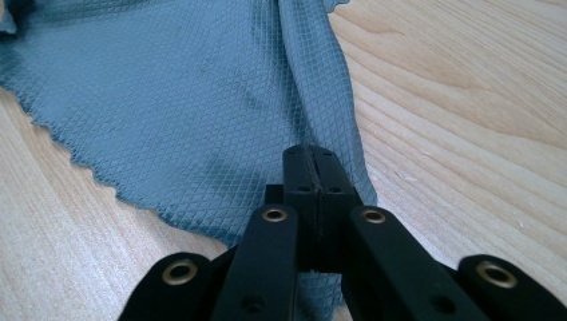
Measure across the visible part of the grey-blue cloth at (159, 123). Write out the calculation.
Actual size ≈ 12.4 cm
Edge pixels: (35, 123), (355, 123)
Size in pixels = 355 - 35 = 320 px
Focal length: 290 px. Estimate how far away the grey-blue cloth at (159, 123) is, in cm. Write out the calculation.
Distance from the camera = focal length * actual size / size in pixels = 290 * 12.4 / 320 = 11.2 cm
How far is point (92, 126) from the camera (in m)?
0.106
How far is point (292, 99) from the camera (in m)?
0.117
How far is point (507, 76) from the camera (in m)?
0.146
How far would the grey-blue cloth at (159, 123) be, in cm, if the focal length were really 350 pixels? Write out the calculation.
Distance from the camera = focal length * actual size / size in pixels = 350 * 12.4 / 320 = 13.6 cm
